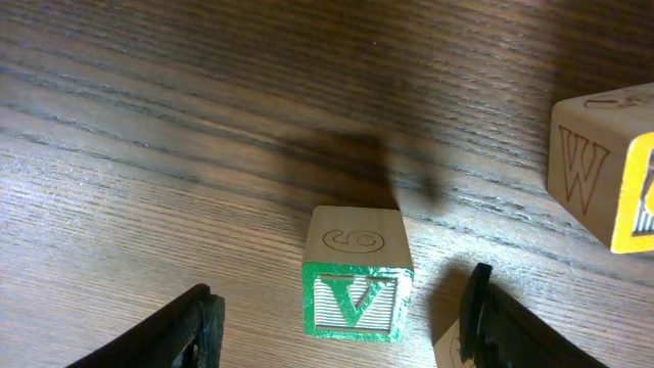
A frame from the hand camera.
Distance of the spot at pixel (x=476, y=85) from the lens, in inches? 4 in
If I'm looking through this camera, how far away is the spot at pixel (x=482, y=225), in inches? 4 in
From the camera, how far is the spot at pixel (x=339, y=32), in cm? 9 cm
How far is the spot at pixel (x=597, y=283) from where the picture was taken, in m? 0.12 m
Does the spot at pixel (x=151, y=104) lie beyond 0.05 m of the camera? yes
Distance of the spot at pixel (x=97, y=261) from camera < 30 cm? yes
